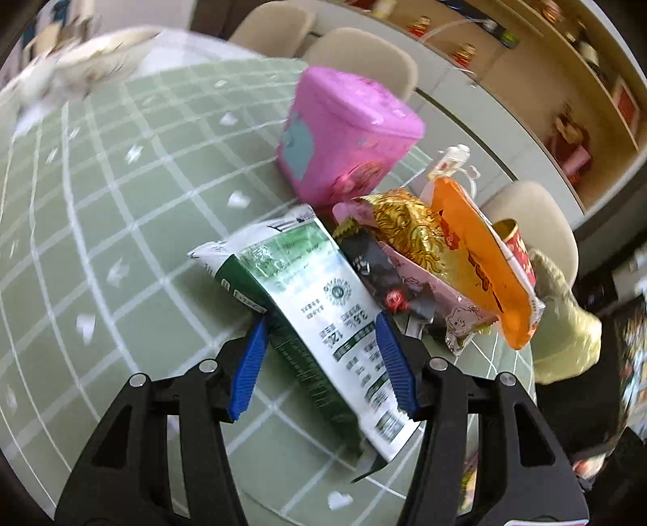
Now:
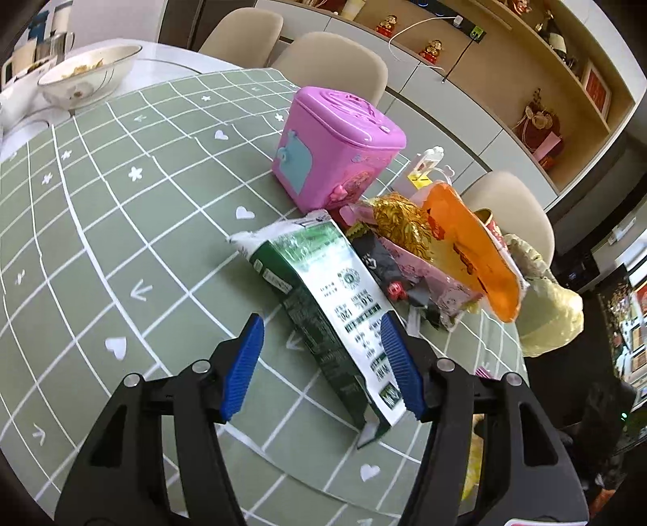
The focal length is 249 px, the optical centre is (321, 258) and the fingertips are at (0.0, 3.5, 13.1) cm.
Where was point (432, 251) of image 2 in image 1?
[443, 263]
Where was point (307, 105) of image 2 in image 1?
[313, 84]
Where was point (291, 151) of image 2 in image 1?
[294, 134]
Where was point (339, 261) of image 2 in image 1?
[325, 271]
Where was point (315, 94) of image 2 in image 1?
[323, 73]
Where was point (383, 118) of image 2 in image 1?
[399, 104]
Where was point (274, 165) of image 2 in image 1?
[278, 150]
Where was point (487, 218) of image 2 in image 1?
[511, 229]
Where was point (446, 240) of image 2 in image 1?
[460, 250]
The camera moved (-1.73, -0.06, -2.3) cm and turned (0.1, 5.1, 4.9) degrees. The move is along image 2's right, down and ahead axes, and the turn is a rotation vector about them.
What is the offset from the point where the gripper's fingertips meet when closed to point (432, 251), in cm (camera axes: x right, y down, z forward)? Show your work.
In image 1: (443, 263)
Lens distortion: too large to triangulate
Depth by eye ≈ 17.8 cm
Right of the camera ≈ 8.5 cm
Down from the camera ≈ -0.5 cm
From the fingertips = (right, down, depth) - fingertips = (8.5, -0.5, 17.8) - (0.0, 3.5, 13.1) = (8.5, -4.0, 4.7) cm
Between the fingers? no
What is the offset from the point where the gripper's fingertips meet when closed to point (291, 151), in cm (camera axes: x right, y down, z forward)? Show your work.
In image 1: (294, 134)
Lens distortion: small
Corrected for the turn = (294, 134) rotated by (-0.1, -5.1, -4.9) degrees = (261, 136)
Disparity in x = 261 - 291 = -30 px
Pixels from centre = 261 - 321 = -60 px
Depth = (focal length * move right - pixels from centre * move ahead) / disparity = (249 * (-1.73) - (-60) * (-2.3)) / (-30) = (-430.77 - 138) / (-30) = -568.77 / (-30) = 19.0 cm
Right of the camera ≈ -2.4 cm
Down from the camera ≈ -8.7 cm
From the fingertips = (right, down, depth) - fingertips = (-2.4, -8.7, 19.0) - (0.0, 3.5, 13.1) = (-2.4, -12.2, 5.9) cm
Between the fingers? no
